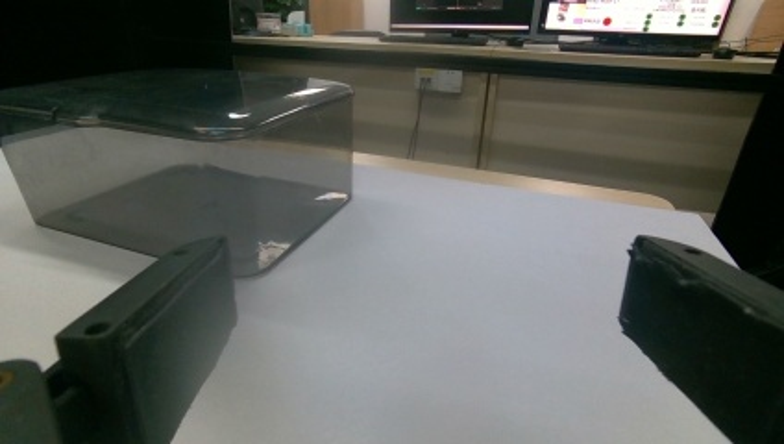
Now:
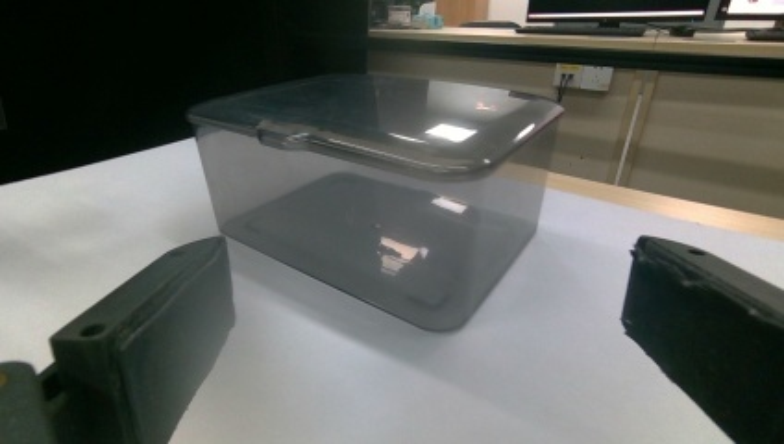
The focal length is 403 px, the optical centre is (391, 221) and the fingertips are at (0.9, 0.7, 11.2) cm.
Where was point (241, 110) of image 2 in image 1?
[39, 94]
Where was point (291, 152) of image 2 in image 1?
[88, 130]
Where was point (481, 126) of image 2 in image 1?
[264, 101]
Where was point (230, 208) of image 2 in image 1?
[47, 200]
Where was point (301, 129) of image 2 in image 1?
[94, 108]
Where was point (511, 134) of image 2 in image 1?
[290, 106]
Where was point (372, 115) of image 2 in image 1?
[173, 95]
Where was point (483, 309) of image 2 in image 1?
[289, 258]
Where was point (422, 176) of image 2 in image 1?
[201, 138]
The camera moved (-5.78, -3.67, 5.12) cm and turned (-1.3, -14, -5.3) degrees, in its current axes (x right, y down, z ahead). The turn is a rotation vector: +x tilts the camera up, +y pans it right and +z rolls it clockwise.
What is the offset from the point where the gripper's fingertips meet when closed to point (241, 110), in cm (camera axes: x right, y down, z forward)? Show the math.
Same point in image 1: (39, 94)
Lens distortion: small
With the camera's turn undone = (39, 94) rotated by (1.3, 14, 5.3) degrees = (193, 81)
Shift in x = 193 - 241 = -48 px
Pixels from centre = 193 - 391 = -198 px
Depth = (focal length × move right - pixels from centre × move ahead) / shift = (403 × (-5.78) - (-198) × 5.12) / (-48) = (-2329.34 - (-1013.76)) / (-48) = -1315.58 / (-48) = 27.4 cm
Right of the camera = (x - centre x) × depth / focal length = (241 - 391) × 27.4 / 403 = -10.2 cm
Down from the camera = (y - centre y) × depth / focal length = (110 - 221) × 27.4 / 403 = -7.5 cm
From the fingertips = (right, down, depth) - fingertips = (-10.2, -7.5, 27.4) - (0.9, 0.7, 11.2) = (-11.1, -8.2, 16.2) cm
Would closing now pinch that exact spot? no
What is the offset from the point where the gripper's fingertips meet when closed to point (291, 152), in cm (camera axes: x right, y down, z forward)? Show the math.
Same point in image 1: (88, 130)
Lens distortion: small
With the camera's turn undone = (88, 130) rotated by (1.3, 14, 5.3) degrees = (228, 113)
Shift in x = 228 - 291 = -63 px
Pixels from centre = 228 - 391 = -163 px
Depth = (focal length × move right - pixels from centre × move ahead) / shift = (403 × (-5.78) - (-163) × 5.12) / (-63) = (-2329.34 - (-834.56)) / (-63) = -1494.78 / (-63) = 23.7 cm
Right of the camera = (x - centre x) × depth / focal length = (291 - 391) × 23.7 / 403 = -5.9 cm
Down from the camera = (y - centre y) × depth / focal length = (152 - 221) × 23.7 / 403 = -4.1 cm
From the fingertips = (right, down, depth) - fingertips = (-5.9, -4.1, 23.7) - (0.9, 0.7, 11.2) = (-6.8, -4.8, 12.5) cm
Would closing now pinch that exact spot? no
